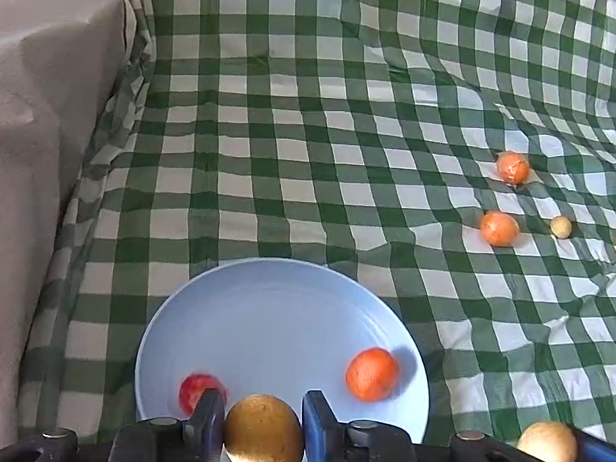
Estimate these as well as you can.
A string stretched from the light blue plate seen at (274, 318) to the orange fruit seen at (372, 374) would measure 8.8cm.
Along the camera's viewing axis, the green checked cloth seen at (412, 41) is 57.0cm out.
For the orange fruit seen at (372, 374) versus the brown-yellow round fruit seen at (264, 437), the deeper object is the orange fruit.
